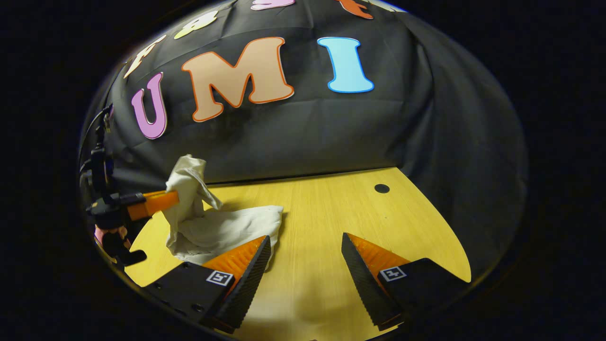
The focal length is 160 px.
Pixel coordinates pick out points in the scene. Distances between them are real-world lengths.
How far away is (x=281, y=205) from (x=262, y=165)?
20.0cm

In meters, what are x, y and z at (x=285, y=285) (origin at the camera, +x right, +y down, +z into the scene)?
(-0.038, 0.265, 0.235)

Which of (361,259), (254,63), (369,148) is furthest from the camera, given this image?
(369,148)

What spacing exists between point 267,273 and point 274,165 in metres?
0.424

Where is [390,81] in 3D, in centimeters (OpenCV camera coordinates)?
(31.1, -37.7, 37.8)

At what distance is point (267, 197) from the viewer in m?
0.539

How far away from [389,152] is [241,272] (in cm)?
61.9

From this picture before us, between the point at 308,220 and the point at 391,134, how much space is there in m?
0.452

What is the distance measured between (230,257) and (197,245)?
0.985 ft

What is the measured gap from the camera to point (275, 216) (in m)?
0.371

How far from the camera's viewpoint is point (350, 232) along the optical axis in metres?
0.345

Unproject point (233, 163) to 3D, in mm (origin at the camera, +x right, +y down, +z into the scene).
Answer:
(-286, -49, 566)

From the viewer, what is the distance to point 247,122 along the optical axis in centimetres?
47.8

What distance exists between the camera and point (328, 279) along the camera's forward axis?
23.9cm

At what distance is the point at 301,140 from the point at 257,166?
0.213m

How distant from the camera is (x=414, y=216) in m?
0.331

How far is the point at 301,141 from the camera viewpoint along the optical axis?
519 mm

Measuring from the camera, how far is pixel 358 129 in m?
0.483

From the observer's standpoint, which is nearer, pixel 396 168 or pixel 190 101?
pixel 190 101

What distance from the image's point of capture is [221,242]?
0.297 m

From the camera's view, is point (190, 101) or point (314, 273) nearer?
point (314, 273)

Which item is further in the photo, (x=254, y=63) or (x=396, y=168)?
(x=396, y=168)

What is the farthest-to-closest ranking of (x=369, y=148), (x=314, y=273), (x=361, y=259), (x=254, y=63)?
1. (x=369, y=148)
2. (x=254, y=63)
3. (x=314, y=273)
4. (x=361, y=259)
